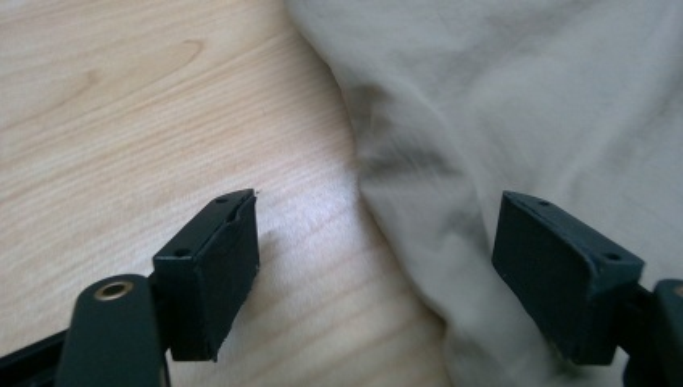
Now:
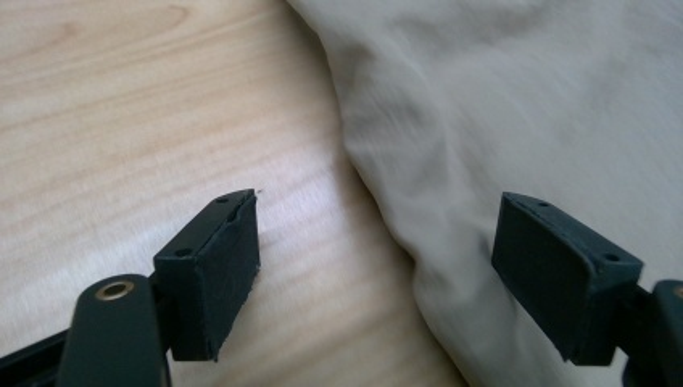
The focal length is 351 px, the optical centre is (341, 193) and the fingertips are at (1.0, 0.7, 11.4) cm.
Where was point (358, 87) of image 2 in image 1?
[375, 128]
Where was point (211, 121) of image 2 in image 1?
[225, 162]
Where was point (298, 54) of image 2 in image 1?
[314, 78]
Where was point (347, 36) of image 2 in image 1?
[362, 73]
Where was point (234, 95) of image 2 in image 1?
[248, 131]
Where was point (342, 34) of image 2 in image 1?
[356, 71]
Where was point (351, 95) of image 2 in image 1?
[368, 133]
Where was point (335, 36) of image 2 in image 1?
[349, 72]
